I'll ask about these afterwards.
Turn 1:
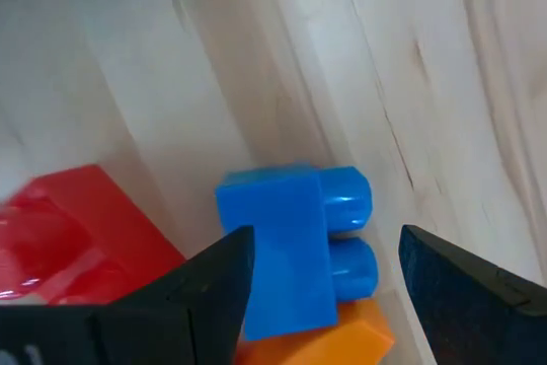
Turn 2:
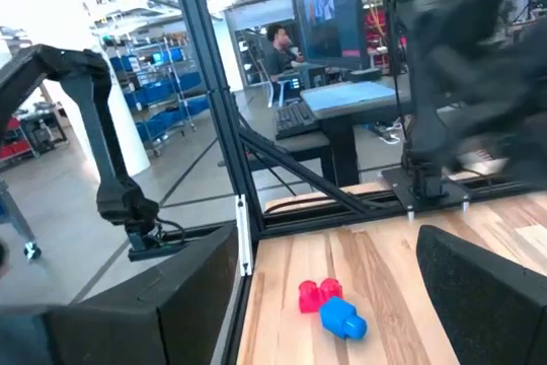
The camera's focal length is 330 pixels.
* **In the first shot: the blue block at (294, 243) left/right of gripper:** Left
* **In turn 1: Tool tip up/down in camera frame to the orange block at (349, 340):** Down
